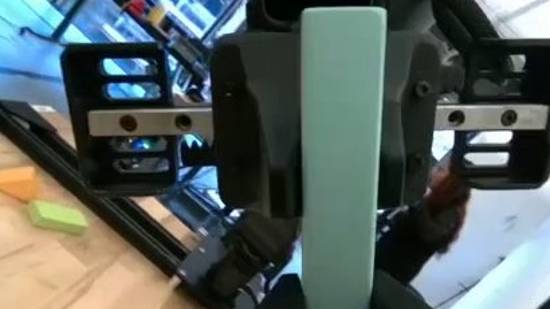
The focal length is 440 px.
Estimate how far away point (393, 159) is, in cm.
9.7
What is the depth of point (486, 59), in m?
0.162
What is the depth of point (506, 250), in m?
4.752
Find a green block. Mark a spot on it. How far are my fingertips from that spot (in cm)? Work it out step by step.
Where the fingertips would meet: at (327, 295), depth: about 11.0 cm
Green block: at (55, 216), depth: about 47.8 cm
Forward = object depth - fingertip depth = 47.8 - 11.0 = 36.8 cm
Right of the fingertips: about -26.6 cm
Down from the fingertips: about -2.2 cm
Distance = sqrt(forward^2 + right^2 + down^2) = sqrt(36.8^2 + (-26.6)^2 + (-2.2)^2) = 45.5 cm
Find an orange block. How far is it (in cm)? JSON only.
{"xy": [12, 180], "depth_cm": 47.0}
